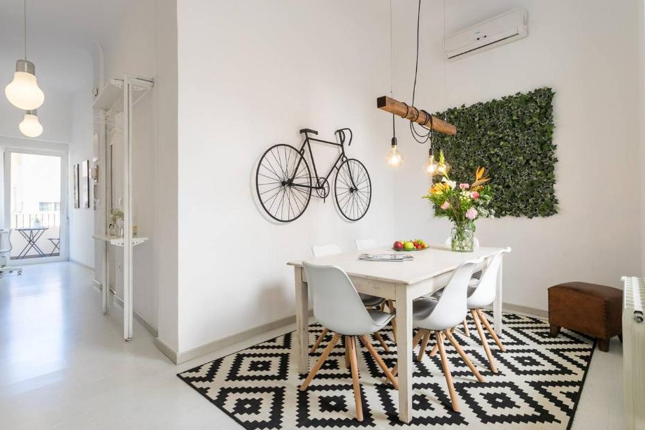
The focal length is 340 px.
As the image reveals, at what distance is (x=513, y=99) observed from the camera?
11.9ft

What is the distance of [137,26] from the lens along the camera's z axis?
338 cm

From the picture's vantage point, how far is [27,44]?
14.1 ft

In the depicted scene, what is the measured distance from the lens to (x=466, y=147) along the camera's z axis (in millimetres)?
4007

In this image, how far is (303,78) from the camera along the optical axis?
138 inches

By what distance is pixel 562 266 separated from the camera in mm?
3473

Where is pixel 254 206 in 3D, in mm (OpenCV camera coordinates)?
(-626, -78, 3042)

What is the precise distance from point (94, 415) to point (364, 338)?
63.7 inches

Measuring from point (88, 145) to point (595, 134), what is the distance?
7.05 metres

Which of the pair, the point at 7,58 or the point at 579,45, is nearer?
the point at 579,45

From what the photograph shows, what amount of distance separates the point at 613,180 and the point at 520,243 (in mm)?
984

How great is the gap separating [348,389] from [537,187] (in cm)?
284

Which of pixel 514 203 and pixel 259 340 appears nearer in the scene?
pixel 259 340

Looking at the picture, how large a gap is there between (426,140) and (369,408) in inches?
129

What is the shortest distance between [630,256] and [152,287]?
4316 millimetres

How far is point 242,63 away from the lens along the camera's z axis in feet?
9.44

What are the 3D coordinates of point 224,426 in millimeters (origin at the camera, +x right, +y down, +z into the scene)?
(-524, 1123, 1795)

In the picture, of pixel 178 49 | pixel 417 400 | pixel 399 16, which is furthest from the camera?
pixel 399 16

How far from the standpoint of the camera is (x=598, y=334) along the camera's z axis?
2.71 m

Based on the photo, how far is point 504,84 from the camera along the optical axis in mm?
3739

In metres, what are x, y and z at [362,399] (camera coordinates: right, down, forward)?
(0.23, 1.10, 2.05)

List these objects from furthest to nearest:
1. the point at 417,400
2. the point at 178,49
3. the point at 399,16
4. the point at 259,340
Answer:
the point at 399,16 > the point at 259,340 > the point at 178,49 > the point at 417,400
